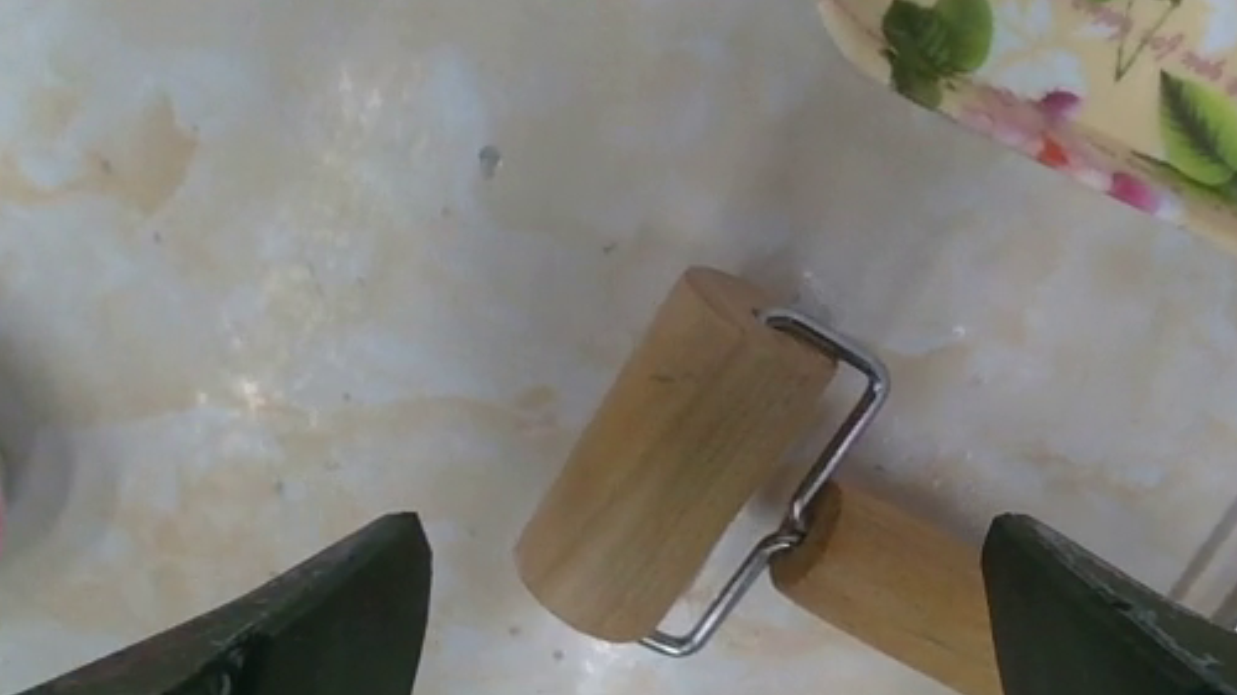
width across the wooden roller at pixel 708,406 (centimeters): 3
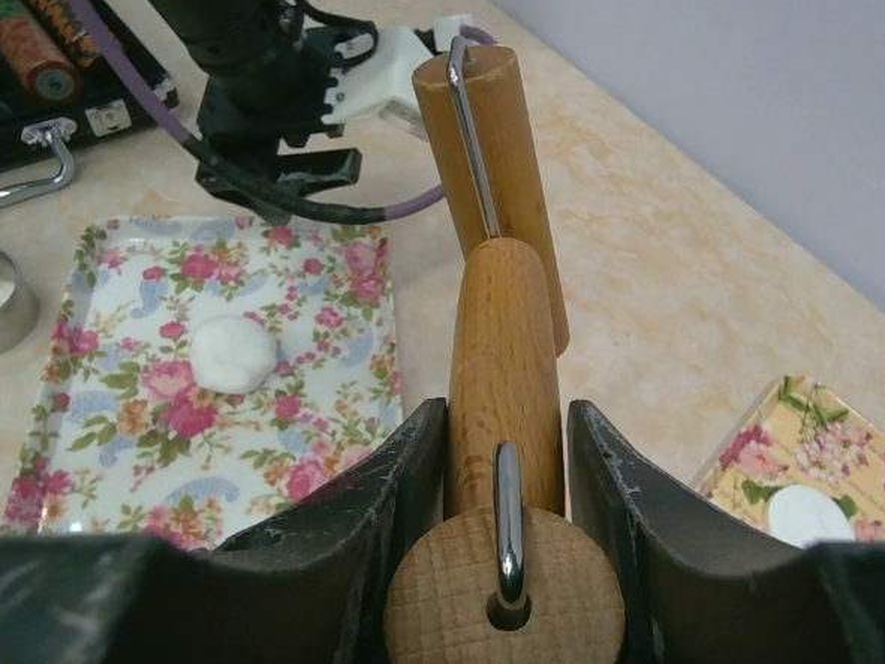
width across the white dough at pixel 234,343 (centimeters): 5
